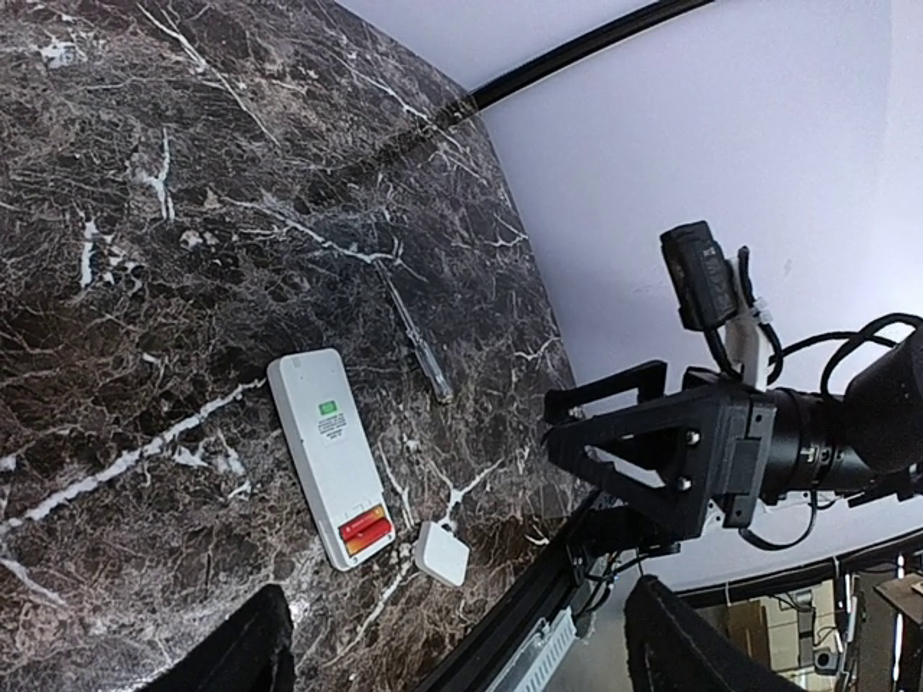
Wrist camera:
How far sideways must you move the gripper to be aligned with the small white remote (centimetres)?
7.9 centimetres to the left

What is the forward (approach-axis) distance from the jaw tips to the small white remote (centimetres)?
18.2 centimetres

